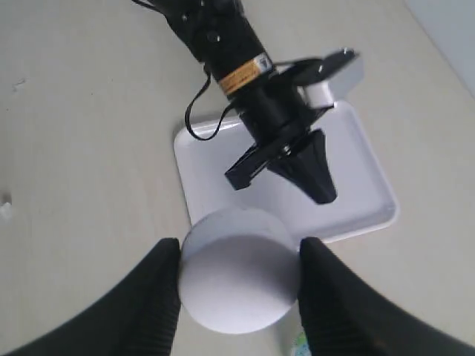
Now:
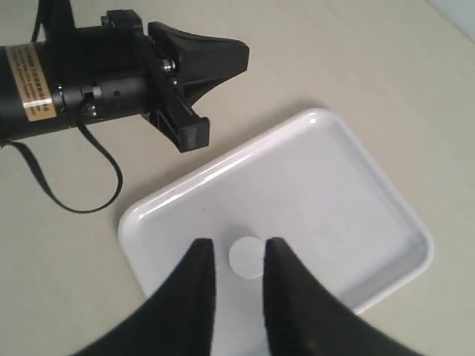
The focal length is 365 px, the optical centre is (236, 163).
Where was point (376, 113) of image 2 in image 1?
[382, 114]
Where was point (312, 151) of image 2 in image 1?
[328, 126]
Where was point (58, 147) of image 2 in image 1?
[144, 74]
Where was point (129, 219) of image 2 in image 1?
[184, 134]
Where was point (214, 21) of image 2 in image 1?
[279, 20]
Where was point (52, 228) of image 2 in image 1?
[126, 127]
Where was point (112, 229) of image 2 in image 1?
[169, 139]
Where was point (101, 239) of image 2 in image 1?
[159, 144]
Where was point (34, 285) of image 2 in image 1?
[103, 161]
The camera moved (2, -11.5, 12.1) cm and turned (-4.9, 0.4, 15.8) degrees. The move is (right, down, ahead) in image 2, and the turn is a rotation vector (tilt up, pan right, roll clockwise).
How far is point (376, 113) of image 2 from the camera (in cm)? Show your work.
Same point in image 1: (382, 114)
Lens distortion: small
With the camera's turn undone = (382, 114) rotated by (4.9, -0.4, -15.8) degrees = (358, 44)
Disparity in y = 44 − 113 = -69 px
Pixels from centre = 44 − 163 = -119 px
Depth = (focal length × move down − pixels from centre × move ahead) / disparity = (365 × (-11.5) − (-119) × 12.1) / (-69) = (-4197.5 − (-1439.9)) / (-69) = -2757.6 / (-69) = 40.0 cm
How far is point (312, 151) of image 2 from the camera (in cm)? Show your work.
Same point in image 1: (328, 126)
Lens distortion: small
With the camera's turn undone = (328, 126) rotated by (4.9, -0.4, -15.8) degrees = (309, 71)
Disparity in y = 71 − 151 = -80 px
Pixels from centre = 71 − 163 = -92 px
Depth = (focal length × move down − pixels from centre × move ahead) / disparity = (365 × (-11.5) − (-92) × 12.1) / (-80) = (-4197.5 − (-1113.2)) / (-80) = -3084.3 / (-80) = 38.6 cm
